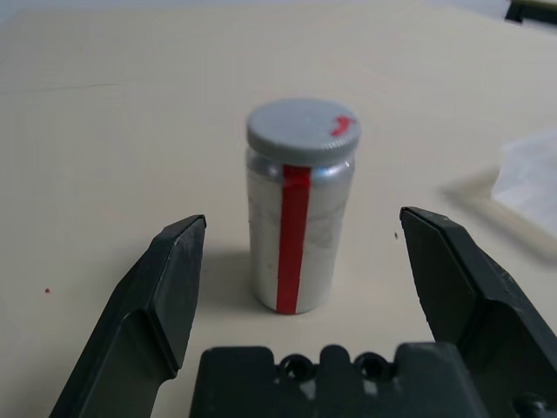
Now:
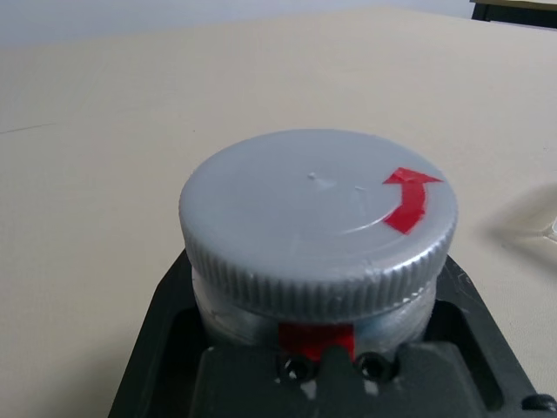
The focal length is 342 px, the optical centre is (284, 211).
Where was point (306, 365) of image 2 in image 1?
on the gripper
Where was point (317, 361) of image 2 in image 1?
on the gripper
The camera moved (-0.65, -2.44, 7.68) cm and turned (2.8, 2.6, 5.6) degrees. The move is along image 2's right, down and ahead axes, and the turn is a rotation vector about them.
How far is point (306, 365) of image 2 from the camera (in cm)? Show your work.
In image 1: it moves with the camera, so can't triangulate
Depth by eye ≈ 6.1 cm
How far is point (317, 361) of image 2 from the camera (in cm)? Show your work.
In image 1: it moves with the camera, so can't triangulate
Depth by eye ≈ 6.3 cm
